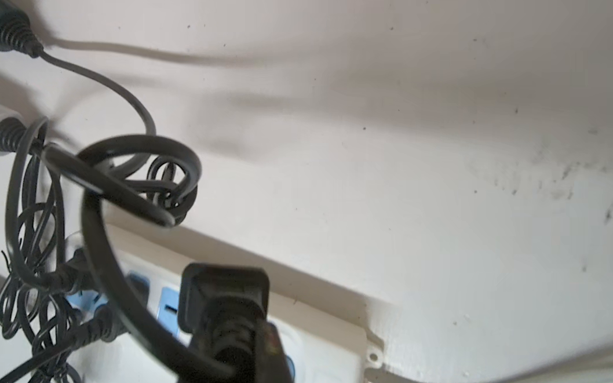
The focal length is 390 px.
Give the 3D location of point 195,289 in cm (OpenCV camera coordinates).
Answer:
(-3.1, 2.5, 10.9)

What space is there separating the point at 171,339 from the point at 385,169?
0.499ft

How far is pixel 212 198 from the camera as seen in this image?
228 millimetres

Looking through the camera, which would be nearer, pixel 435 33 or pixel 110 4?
pixel 435 33

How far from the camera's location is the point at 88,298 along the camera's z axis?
0.714ft

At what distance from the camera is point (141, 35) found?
0.736ft

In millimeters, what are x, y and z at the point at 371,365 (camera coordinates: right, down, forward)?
(29, 80, 222)

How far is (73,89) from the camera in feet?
0.775

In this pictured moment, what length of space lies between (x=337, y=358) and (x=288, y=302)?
34mm

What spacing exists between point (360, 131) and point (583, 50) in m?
0.100

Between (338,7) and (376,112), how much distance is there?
0.056 metres

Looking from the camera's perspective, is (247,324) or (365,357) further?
(365,357)

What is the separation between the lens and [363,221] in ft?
0.715

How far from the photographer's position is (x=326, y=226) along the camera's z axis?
8.69 inches

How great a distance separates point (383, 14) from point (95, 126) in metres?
0.188

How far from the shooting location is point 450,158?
209mm

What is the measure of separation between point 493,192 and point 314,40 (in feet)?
0.363

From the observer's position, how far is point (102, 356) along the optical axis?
25.6 cm

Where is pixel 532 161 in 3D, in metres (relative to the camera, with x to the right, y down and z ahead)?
(0.100, -0.015, 0.205)

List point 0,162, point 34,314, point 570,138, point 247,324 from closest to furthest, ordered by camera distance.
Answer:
point 247,324, point 570,138, point 34,314, point 0,162

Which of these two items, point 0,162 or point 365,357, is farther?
point 0,162

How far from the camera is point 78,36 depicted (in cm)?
23.2

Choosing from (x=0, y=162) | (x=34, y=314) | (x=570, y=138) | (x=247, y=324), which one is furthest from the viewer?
(x=0, y=162)
